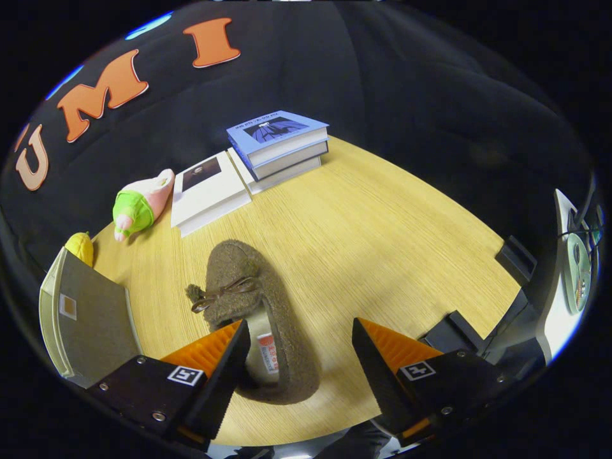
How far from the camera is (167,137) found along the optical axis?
51.6 cm

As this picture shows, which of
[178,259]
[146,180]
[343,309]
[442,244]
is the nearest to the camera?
[343,309]

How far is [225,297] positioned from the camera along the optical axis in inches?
6.69

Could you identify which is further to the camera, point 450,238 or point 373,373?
point 450,238

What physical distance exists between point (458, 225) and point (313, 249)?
215 mm

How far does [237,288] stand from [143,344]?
0.23 m

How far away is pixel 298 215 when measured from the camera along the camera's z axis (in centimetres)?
32.2

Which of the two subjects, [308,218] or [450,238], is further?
[308,218]

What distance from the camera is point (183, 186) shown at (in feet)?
1.36

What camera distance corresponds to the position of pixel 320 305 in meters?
0.21

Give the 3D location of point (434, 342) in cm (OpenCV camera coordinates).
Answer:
(12.3, 11.9, 14.2)

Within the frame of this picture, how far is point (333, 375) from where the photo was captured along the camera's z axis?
0.504 ft

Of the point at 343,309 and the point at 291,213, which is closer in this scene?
the point at 343,309

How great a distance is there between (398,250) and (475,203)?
2.006 ft

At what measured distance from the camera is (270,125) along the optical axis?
388mm

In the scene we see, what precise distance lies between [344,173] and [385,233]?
173 mm

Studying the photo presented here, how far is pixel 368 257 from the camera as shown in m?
0.25

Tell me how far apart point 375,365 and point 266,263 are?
0.18m

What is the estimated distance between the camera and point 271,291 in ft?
0.61

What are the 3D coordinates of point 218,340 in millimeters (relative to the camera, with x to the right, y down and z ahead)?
(-54, 78, 104)

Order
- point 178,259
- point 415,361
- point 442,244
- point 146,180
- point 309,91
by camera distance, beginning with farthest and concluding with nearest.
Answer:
point 309,91, point 146,180, point 178,259, point 442,244, point 415,361

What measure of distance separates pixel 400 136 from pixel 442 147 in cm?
18.0

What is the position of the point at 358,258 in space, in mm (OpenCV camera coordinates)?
(64, 40, 247)
